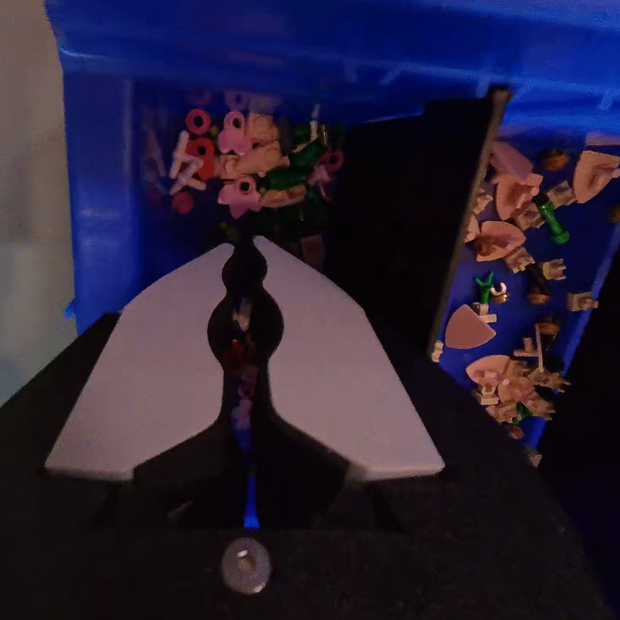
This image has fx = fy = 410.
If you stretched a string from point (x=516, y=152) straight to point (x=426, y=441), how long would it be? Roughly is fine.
13 centimeters
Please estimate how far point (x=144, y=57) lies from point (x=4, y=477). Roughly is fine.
7 centimeters
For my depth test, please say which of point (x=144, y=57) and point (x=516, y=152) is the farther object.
Point (x=516, y=152)
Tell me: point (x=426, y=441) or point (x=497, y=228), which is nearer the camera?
Point (x=426, y=441)
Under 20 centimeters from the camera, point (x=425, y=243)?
Yes
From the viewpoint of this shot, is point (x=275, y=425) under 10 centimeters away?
Yes
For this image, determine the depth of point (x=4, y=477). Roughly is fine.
6 centimeters
